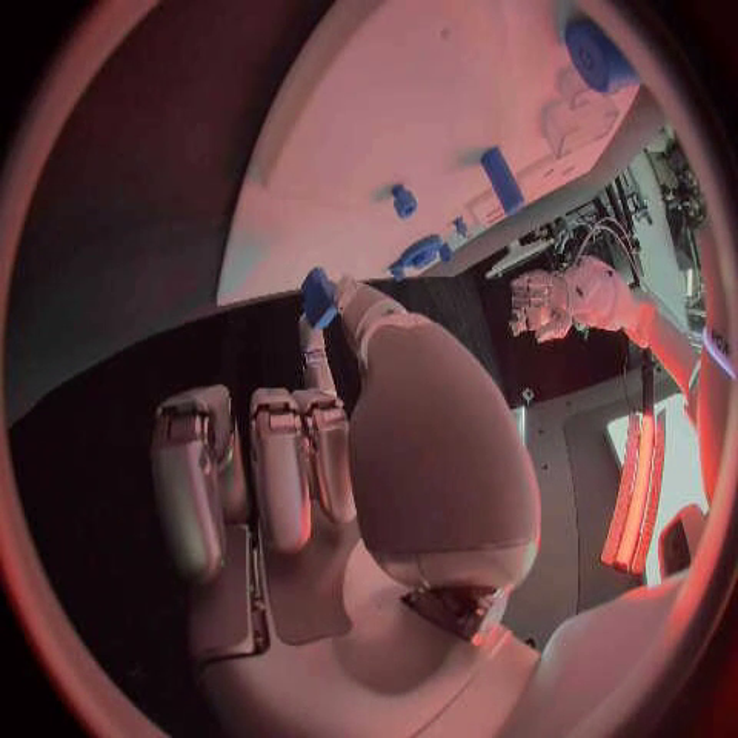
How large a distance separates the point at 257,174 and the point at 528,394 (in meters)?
2.98

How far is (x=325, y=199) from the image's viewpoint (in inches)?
3.72

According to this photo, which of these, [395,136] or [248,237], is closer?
[395,136]

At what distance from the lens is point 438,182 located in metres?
0.12

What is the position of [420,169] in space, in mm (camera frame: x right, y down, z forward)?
(34, -94, 99)

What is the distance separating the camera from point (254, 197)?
83 mm

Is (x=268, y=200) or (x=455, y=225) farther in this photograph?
(x=455, y=225)

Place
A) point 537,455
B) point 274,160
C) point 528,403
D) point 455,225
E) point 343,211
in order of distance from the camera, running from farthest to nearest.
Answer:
point 528,403 > point 537,455 > point 455,225 > point 343,211 > point 274,160

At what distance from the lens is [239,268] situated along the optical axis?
0.415 ft

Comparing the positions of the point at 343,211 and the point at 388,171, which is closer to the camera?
the point at 388,171

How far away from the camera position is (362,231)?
0.547 feet

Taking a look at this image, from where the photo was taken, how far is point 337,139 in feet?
0.21

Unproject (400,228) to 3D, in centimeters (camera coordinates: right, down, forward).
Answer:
(3.9, -11.4, 19.2)

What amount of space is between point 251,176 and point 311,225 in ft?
0.19

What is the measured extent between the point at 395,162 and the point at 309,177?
0.150 feet

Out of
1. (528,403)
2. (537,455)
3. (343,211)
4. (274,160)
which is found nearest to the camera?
(274,160)

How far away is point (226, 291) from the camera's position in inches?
5.57

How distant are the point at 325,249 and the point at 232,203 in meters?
0.09

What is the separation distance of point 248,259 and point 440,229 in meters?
0.23

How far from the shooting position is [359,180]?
9.2 centimetres

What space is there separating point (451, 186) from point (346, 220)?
0.09 metres

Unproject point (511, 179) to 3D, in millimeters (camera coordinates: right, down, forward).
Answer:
(97, -99, 94)

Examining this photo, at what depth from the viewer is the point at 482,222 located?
0.780 ft
